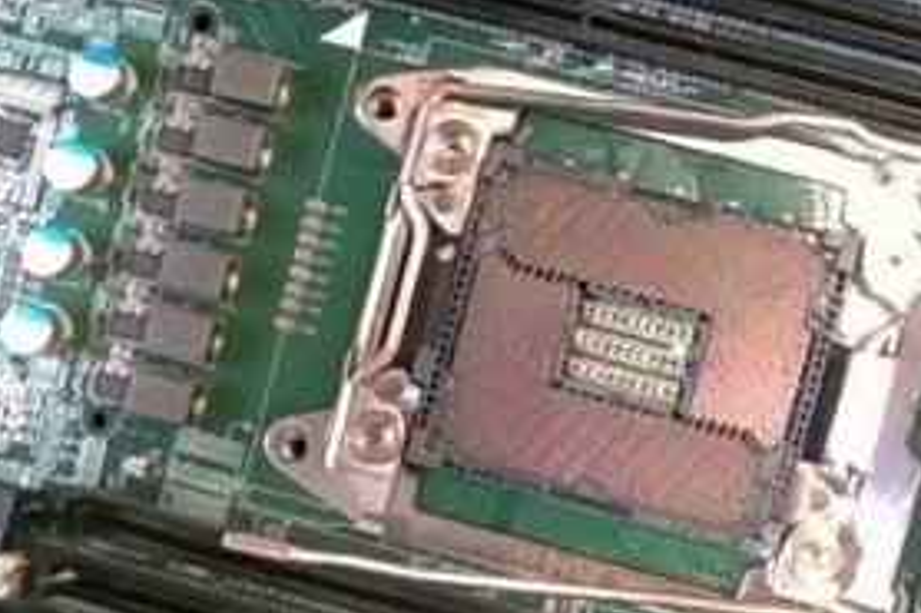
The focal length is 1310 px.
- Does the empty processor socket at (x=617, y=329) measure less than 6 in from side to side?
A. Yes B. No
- A. Yes
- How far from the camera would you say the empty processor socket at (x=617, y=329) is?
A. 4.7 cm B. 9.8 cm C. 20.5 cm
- C. 20.5 cm
